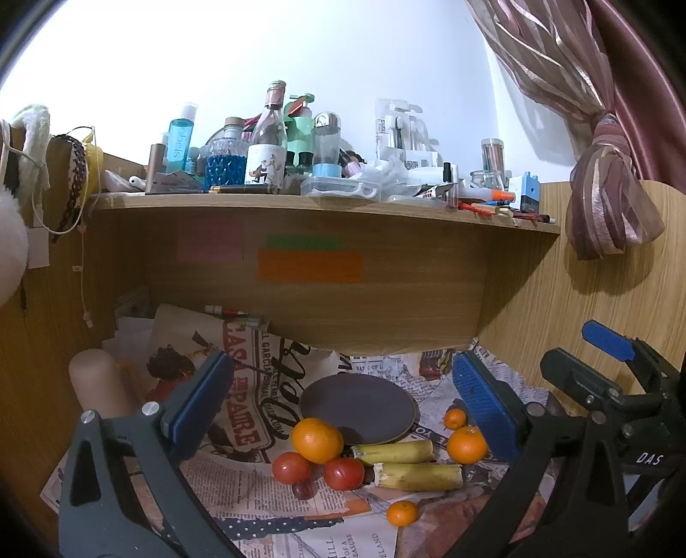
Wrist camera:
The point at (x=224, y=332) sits 15.1in from the camera.
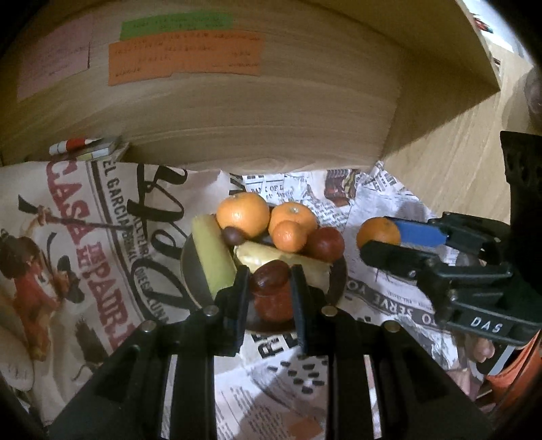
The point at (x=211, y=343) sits 2.6in from the camera.
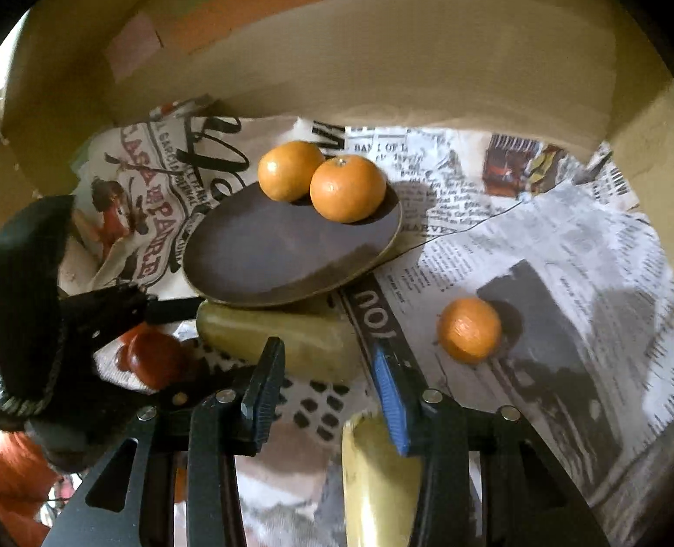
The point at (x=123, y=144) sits 9.0in from the camera.
